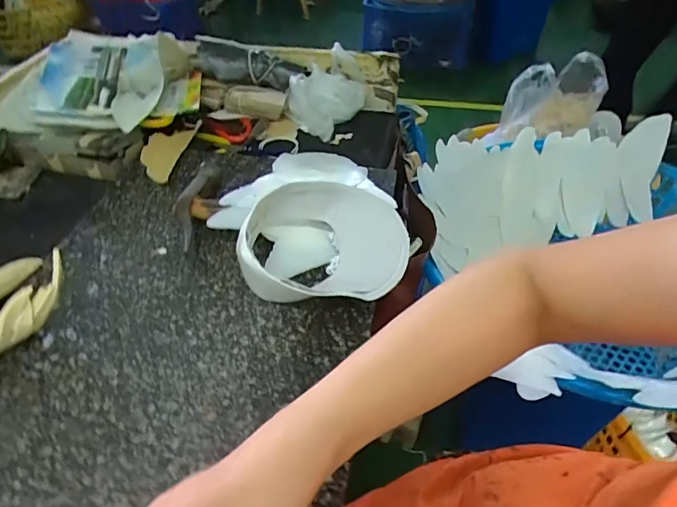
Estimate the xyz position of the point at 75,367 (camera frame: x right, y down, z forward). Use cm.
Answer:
(-22.1, 9.6, 38.5)

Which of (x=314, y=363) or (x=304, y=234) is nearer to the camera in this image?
(x=314, y=363)

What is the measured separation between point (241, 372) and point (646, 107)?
1.652m

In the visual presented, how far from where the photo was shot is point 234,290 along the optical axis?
17.38 inches

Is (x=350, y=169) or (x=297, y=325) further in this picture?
(x=350, y=169)

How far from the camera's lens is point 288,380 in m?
0.375

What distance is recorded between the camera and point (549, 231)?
89.7 cm

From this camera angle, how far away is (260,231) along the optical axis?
1.532 ft

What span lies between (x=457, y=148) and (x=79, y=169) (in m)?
0.598

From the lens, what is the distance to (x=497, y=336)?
0.985ft

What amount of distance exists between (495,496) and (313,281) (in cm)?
25.0

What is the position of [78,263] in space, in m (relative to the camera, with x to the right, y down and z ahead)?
(-0.266, 0.010, 0.467)

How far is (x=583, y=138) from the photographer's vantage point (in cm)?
81.4

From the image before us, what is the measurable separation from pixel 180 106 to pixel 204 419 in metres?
0.427

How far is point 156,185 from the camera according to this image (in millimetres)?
554

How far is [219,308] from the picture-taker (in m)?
0.427

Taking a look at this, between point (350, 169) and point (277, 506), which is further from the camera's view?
point (350, 169)

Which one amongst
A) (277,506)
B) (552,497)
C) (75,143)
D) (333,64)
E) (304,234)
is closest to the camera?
(277,506)

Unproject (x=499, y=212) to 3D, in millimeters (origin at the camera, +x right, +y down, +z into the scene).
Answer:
(301, -76, 854)

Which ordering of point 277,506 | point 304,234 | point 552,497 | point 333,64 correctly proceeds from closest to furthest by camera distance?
point 277,506 → point 552,497 → point 304,234 → point 333,64

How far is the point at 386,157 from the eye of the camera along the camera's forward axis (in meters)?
0.668

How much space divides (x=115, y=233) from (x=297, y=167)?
220 mm

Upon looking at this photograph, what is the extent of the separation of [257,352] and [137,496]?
0.436 feet
